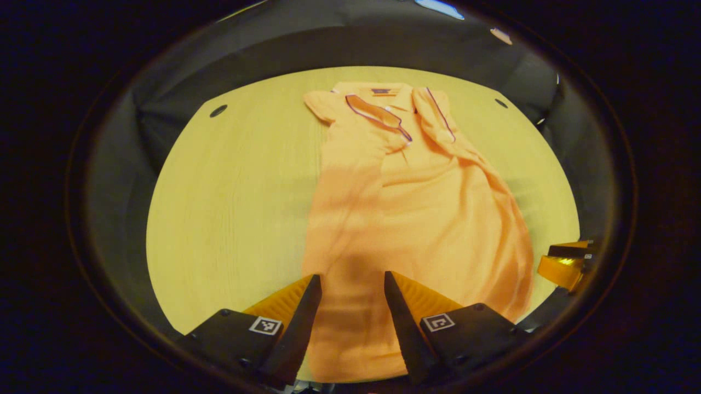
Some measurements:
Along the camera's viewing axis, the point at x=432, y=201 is 18.4 cm out.
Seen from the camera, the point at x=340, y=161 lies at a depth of 21.1 cm.
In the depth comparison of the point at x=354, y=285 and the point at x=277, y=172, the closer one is the point at x=354, y=285.
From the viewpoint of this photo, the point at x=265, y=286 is 15.3 cm away.
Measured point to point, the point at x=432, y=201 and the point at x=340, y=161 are 12.2 cm apart.
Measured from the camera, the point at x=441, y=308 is 7.5 cm away.
